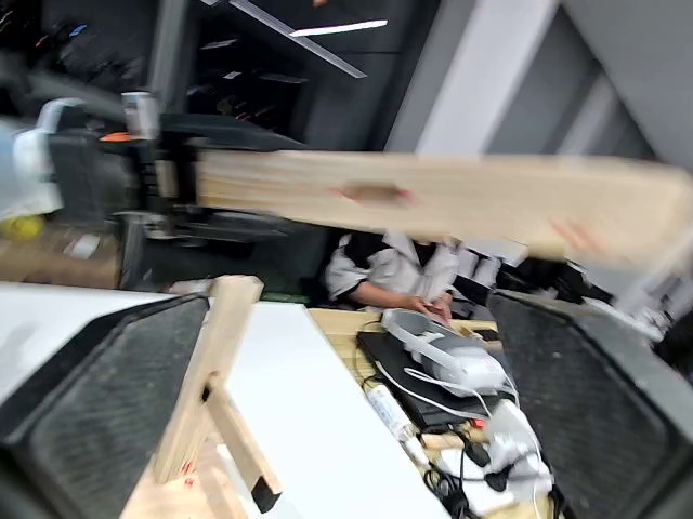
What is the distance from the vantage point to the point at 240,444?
10.81 inches

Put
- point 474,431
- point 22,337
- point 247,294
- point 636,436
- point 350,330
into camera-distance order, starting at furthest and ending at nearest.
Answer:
point 350,330 > point 474,431 > point 22,337 > point 247,294 > point 636,436

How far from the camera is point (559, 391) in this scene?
2.65 inches

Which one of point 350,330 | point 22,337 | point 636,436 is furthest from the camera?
point 350,330

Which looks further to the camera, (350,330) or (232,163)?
(350,330)

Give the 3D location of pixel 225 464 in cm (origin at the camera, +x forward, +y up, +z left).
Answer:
(37.0, -20.8, 13.5)

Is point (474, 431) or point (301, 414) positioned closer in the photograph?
point (301, 414)

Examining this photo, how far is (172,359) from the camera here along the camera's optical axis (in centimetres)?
7.6

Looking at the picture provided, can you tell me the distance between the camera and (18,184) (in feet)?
0.623

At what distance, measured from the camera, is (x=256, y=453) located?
269 millimetres

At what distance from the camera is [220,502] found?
0.332 metres

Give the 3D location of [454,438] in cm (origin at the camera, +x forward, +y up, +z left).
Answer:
(60.2, -29.1, -19.9)

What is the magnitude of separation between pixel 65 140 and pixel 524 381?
247mm

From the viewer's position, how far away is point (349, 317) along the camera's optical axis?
34.37 inches

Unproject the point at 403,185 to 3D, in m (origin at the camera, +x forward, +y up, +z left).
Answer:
(0.168, 0.048, -0.030)

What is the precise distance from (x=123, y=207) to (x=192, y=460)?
272 millimetres

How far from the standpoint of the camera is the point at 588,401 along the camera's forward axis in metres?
0.060

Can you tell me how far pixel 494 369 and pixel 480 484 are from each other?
0.244 metres

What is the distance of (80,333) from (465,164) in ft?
0.518

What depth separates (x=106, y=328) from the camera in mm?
62

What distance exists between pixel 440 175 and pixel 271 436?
0.419m

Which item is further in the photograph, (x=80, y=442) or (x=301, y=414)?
(x=301, y=414)
